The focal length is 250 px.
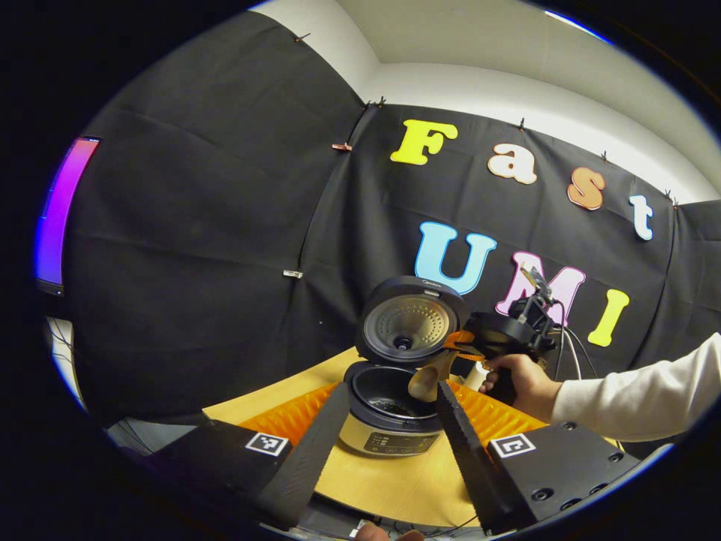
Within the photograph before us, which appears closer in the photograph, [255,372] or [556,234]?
[556,234]

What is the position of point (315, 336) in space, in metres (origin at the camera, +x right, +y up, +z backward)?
(-0.233, -0.368, -1.154)

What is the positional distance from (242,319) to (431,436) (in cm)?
82.9

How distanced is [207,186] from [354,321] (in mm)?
896

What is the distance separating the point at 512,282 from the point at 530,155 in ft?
2.43

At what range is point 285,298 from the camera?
1.09 metres

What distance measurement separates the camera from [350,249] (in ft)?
3.78

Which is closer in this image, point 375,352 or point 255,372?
point 375,352

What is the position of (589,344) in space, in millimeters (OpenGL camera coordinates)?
(981, -374, -655)

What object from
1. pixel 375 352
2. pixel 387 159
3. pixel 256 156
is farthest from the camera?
pixel 387 159

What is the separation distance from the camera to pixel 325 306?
3.802 feet

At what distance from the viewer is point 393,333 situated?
53.1 cm

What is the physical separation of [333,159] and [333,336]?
3.331ft

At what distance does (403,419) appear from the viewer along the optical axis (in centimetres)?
32.6

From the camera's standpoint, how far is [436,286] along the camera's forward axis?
0.45m

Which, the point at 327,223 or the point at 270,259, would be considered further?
the point at 327,223

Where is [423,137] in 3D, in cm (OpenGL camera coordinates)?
(30.2, 80.8, -107.9)

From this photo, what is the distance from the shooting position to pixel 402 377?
515 millimetres

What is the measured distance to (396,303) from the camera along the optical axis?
0.48 meters

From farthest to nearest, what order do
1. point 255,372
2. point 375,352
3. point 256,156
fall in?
point 255,372 → point 256,156 → point 375,352

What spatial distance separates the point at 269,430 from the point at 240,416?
42.2cm

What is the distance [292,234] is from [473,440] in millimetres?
1080

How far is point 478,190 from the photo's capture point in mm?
964
